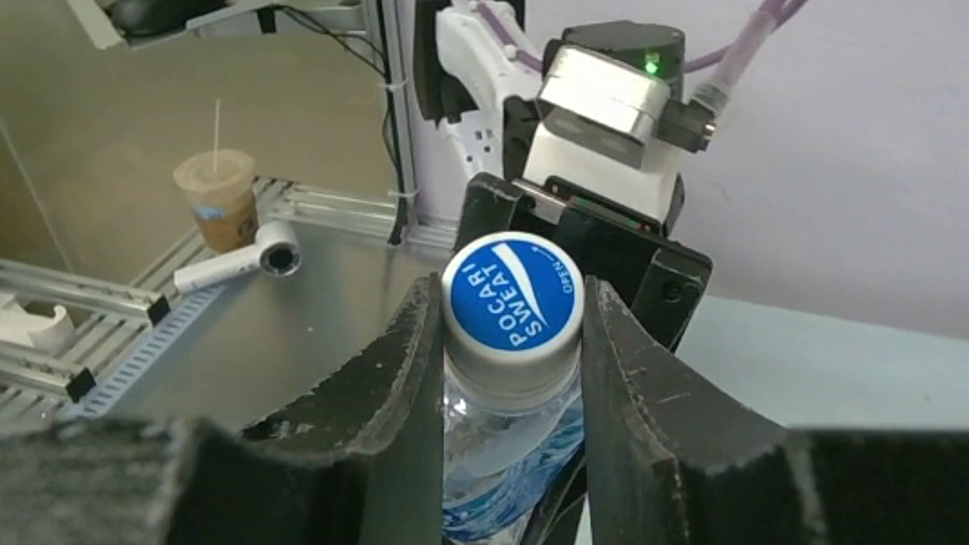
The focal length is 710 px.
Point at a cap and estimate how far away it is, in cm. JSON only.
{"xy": [511, 286], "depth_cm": 13.8}
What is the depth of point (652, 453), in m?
0.062
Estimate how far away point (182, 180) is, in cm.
87.7
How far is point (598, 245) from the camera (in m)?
0.279
